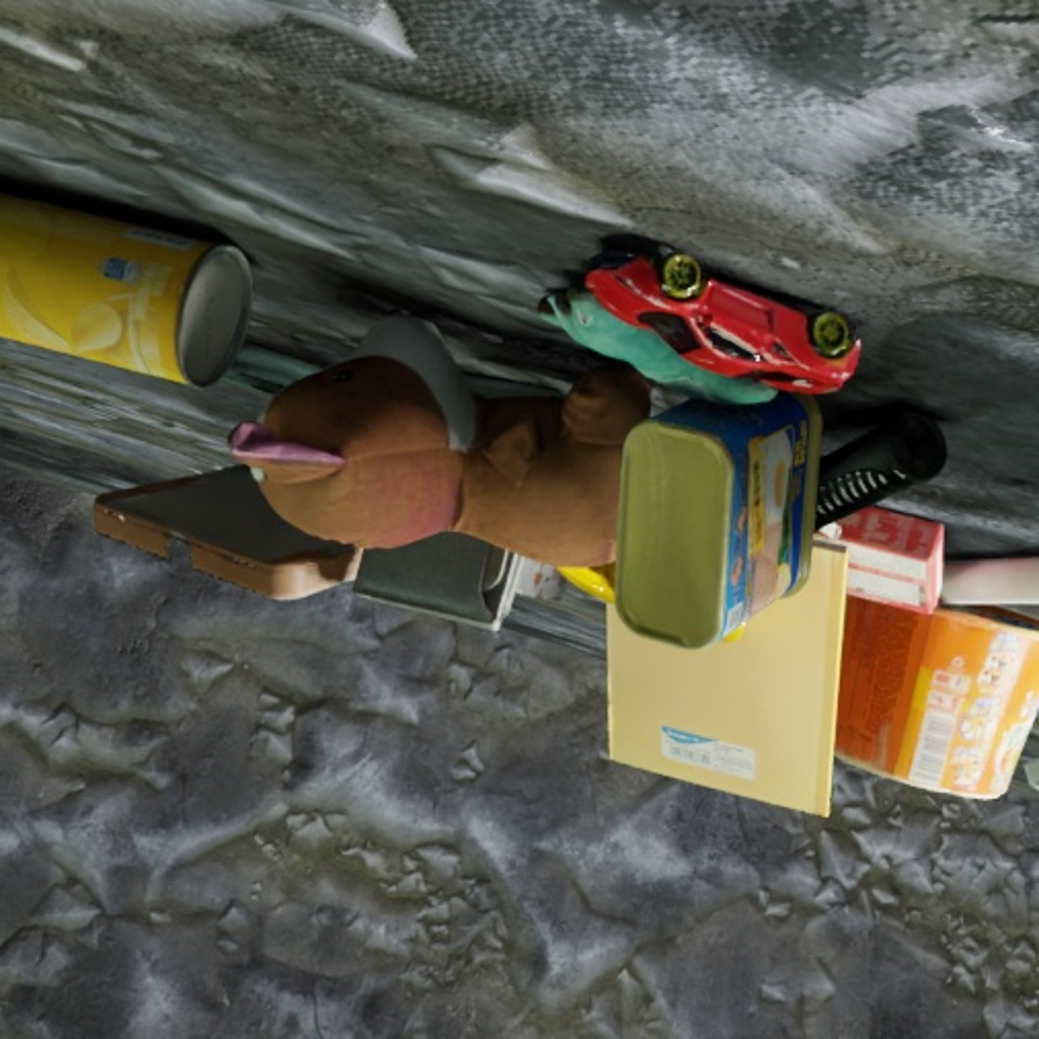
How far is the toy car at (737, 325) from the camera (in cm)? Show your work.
Opposite edges: (586, 271), (854, 374)
Actual size ≈ 10.7 cm
Size in pixels = √((854 − 586)² + (374 − 271)²) = 287 px
Focal length ≈ 1880 px
Distance = focal length × actual size ÷ size in pixels = 1880 × 10.7 ÷ 287 = 70.1 cm
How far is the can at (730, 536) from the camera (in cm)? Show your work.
Opposite edges: (697, 399), (697, 648)
Actual size ≈ 10.6 cm
Size in pixels = 648 − 399 = 249 px
Distance = focal length × actual size ÷ size in pixels = 1880 × 10.6 ÷ 249 = 80.0 cm
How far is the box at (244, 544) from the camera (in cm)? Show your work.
Opposite edges: (109, 491), (349, 581)
Actual size ≈ 15.7 cm
Size in pixels = √((349 − 109)² + (581 − 491)²) = 256 px
Distance = focal length × actual size ÷ size in pixels = 1880 × 15.7 ÷ 256 = 115.3 cm
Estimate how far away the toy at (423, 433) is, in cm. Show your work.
Opposite edges: (228, 438), (618, 526)
Actual size ≈ 19.1 cm
Size in pixels = √((618 − 228)² + (526 − 438)²) = 400 px
Distance = focal length × actual size ÷ size in pixels = 1880 × 19.1 ÷ 400 = 89.8 cm
